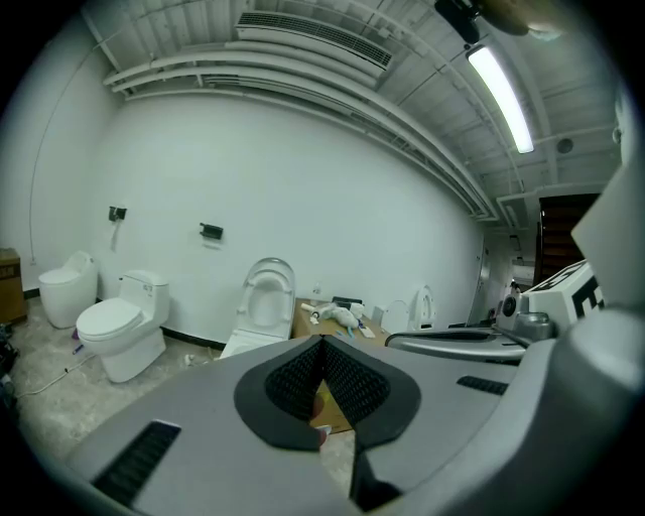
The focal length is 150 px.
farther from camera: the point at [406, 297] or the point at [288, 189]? the point at [406, 297]
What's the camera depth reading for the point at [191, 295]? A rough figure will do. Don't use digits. one hundred four centimetres
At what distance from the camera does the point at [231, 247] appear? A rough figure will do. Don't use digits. one hundred thirteen centimetres
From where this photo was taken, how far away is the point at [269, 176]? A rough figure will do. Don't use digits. one hundred nineteen centimetres
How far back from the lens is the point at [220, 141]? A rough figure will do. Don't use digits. one hundred two centimetres
